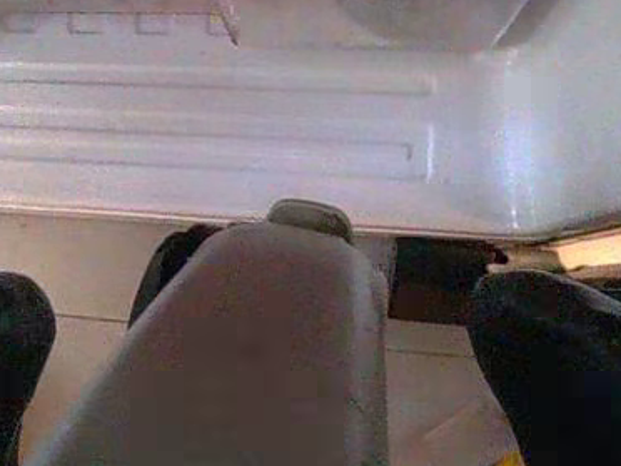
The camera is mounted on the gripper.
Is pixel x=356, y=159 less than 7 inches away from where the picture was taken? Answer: no
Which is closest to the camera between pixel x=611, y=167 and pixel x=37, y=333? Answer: That's pixel x=37, y=333.
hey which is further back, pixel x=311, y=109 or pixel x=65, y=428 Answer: Pixel x=311, y=109 is the farther one.
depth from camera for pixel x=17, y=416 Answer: 3.7 inches.
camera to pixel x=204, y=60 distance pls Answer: Estimated at 14.6 inches.
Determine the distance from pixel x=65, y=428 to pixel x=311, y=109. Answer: roughly 11.2 inches
